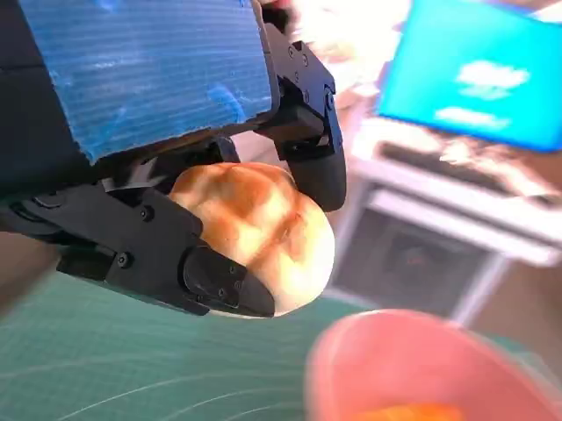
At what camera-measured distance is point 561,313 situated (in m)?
2.016

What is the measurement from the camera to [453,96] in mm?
995

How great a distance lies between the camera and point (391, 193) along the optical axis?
97.9 cm

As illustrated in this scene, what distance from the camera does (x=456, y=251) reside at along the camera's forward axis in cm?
124.9

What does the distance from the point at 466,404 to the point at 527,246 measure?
0.908 m

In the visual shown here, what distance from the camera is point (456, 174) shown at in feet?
3.409

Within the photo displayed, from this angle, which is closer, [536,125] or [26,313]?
[26,313]

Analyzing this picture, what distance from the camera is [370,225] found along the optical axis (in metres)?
1.224

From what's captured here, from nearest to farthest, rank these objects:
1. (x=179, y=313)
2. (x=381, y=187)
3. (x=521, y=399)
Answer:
(x=521, y=399), (x=179, y=313), (x=381, y=187)

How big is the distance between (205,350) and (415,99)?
3.074 feet

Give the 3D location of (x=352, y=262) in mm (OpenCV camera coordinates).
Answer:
(274, 189, 1302)

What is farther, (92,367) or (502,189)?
(502,189)

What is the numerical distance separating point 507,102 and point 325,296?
94.3 centimetres

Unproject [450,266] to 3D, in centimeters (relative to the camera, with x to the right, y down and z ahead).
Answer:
(63.8, 20.0, 128.4)

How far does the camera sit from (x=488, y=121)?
1030 mm

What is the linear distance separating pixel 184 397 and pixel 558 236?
3.521 feet

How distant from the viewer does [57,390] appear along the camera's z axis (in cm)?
24.8

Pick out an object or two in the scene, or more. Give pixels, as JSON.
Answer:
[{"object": "roll", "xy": [255, 228]}]
